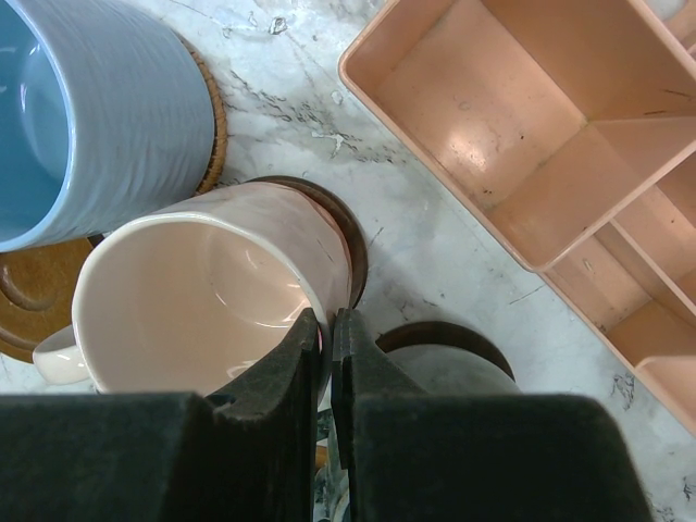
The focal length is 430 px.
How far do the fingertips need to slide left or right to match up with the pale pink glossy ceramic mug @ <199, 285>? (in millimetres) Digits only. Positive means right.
-59
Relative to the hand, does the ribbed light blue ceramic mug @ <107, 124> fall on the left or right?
left
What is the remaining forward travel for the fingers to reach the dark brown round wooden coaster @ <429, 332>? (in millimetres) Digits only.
33
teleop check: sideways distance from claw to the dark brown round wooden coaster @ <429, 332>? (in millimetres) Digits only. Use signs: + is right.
49
